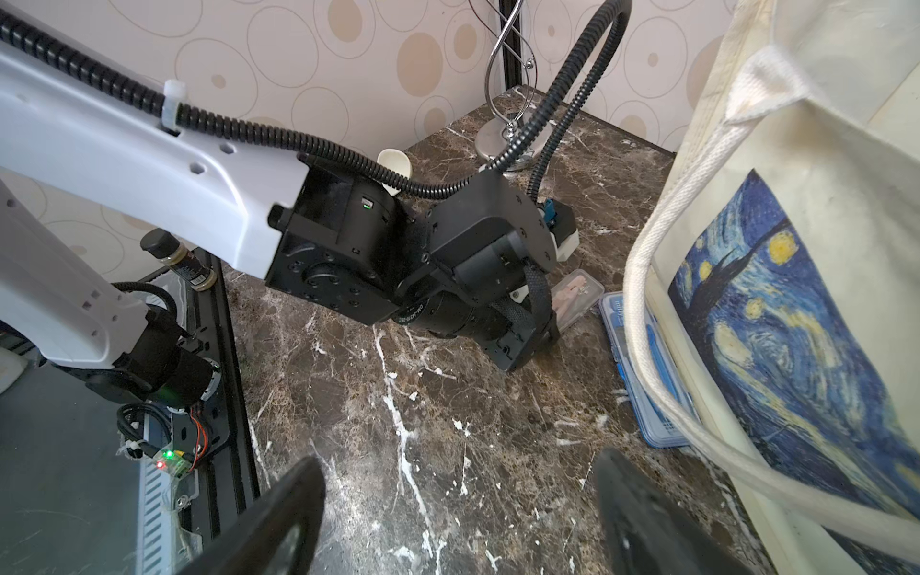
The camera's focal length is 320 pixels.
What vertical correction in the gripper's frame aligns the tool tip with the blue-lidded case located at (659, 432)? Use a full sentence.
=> In the tool frame, the vertical correction needed to align with the blue-lidded case located at (659, 432) is 158 mm down.
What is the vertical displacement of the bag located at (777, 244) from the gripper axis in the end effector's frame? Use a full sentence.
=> Viewed through the wrist-mounted camera, the bag located at (777, 244) is displaced vertically from the gripper's boresight by 24 mm up.
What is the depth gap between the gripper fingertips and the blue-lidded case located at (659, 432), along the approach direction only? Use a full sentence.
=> Ignoring sideways offset, the blue-lidded case located at (659, 432) is ahead of the fingertips along the gripper's pointing direction by 148 mm.
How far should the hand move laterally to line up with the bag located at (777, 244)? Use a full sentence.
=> The TCP must translate sideways to align with the bag located at (777, 244), by 185 mm to the right.
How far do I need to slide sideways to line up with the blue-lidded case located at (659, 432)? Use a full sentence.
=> I need to move sideways to line up with the blue-lidded case located at (659, 432), and the move is 184 mm to the right.
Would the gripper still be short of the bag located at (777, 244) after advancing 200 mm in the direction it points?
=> No.
